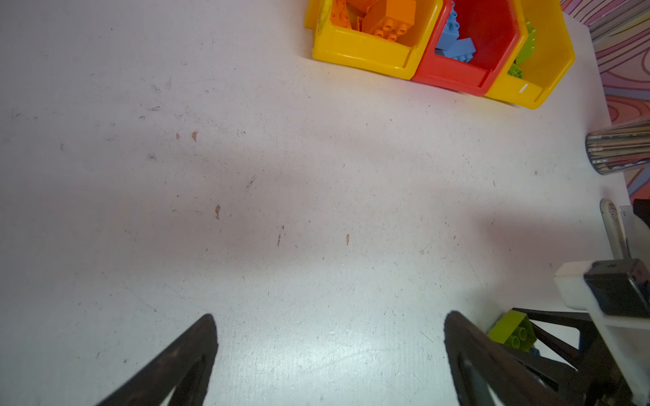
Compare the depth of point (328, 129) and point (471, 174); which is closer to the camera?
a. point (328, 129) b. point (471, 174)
a
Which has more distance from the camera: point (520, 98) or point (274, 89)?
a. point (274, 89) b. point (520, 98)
b
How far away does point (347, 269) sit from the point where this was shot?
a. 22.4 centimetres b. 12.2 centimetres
a
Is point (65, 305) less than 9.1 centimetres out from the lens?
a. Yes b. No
b
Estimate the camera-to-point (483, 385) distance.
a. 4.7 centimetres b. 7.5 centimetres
b
